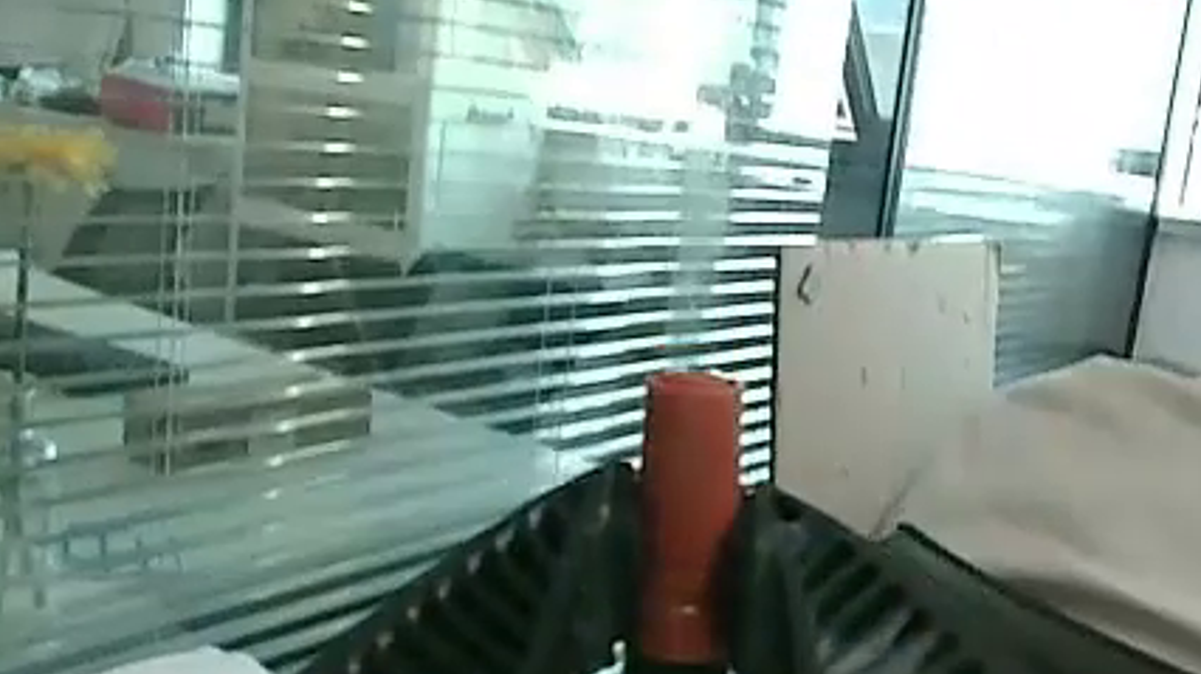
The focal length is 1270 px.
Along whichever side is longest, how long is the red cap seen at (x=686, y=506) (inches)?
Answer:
Roughly 1.2 inches
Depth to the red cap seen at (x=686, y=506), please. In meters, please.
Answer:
Roughly 0.130 meters
